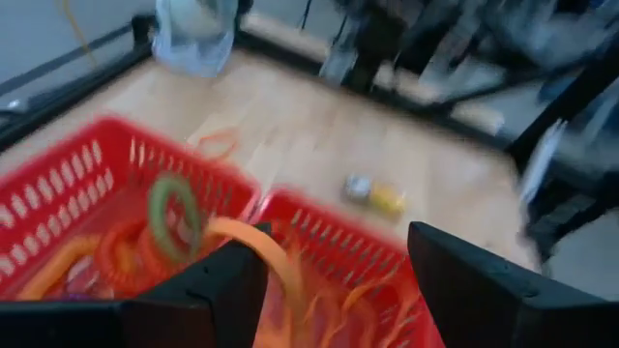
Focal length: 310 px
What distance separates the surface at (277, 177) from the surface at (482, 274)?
0.395 m.
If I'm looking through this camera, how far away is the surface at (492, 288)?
0.065 m.
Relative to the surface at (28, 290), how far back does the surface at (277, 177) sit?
0.292 m.
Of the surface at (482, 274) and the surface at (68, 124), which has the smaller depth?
The surface at (482, 274).
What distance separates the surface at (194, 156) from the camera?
0.193 m.
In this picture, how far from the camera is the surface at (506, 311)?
0.061 m.
